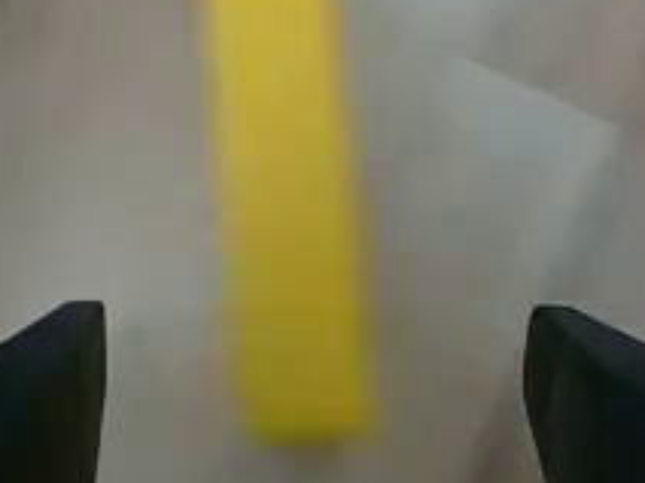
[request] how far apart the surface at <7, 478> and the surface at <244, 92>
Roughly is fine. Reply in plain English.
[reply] 5 cm
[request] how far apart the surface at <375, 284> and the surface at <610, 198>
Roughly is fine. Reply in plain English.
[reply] 3 cm
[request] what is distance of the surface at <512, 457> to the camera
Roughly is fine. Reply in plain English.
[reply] Roughly 13 cm.
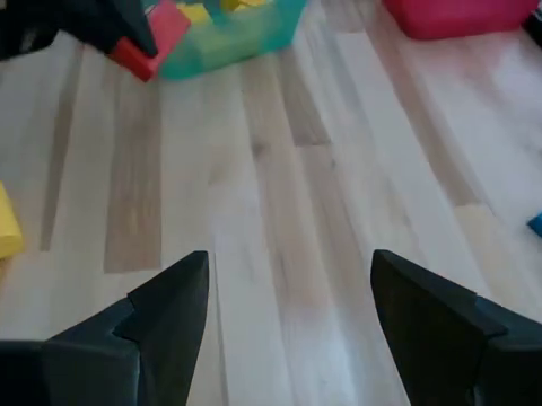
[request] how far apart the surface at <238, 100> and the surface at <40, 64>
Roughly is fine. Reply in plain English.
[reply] 23 cm
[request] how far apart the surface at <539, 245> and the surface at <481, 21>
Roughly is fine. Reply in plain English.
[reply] 31 cm
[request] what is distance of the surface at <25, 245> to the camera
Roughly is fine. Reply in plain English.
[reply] Roughly 29 cm.
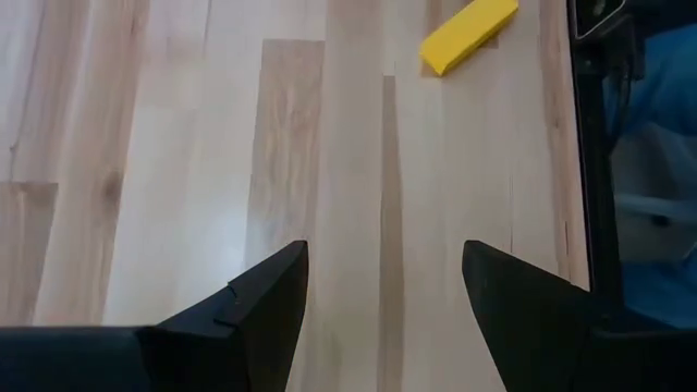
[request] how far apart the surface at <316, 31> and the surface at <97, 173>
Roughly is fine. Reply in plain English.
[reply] 19 cm
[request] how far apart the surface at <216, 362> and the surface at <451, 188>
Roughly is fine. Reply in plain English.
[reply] 22 cm
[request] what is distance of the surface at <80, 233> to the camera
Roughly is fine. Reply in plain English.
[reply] Roughly 23 cm.
